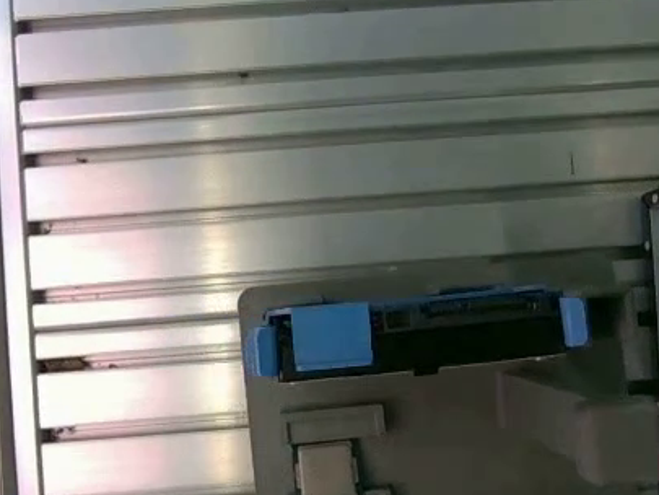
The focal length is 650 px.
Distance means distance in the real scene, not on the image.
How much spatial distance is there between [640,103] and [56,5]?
1.162 feet

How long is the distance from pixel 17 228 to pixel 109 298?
0.068 metres

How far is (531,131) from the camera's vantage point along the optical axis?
1.283ft

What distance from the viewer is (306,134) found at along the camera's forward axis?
386mm

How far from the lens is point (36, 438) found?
0.365 meters

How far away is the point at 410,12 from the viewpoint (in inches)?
15.47

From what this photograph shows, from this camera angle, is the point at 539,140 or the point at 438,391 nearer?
the point at 438,391

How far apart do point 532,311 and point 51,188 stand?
0.941 feet

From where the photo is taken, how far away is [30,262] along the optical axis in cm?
37.7

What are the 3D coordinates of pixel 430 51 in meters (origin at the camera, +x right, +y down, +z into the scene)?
(0.060, -0.117, 0.391)

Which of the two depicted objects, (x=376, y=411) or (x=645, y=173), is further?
(x=645, y=173)

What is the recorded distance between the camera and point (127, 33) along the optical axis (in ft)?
1.274

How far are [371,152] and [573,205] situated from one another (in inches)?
4.88

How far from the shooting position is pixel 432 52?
391 mm

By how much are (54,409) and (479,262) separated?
26.1 centimetres

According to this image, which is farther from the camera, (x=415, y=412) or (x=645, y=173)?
(x=645, y=173)

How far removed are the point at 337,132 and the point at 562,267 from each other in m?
0.154

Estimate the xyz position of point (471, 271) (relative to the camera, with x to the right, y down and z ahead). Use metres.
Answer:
(0.082, 0.014, 0.376)

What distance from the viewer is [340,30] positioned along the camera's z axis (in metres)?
0.391

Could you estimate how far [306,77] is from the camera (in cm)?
39.0

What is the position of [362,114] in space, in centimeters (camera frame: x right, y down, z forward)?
(1.9, -7.8, 38.7)
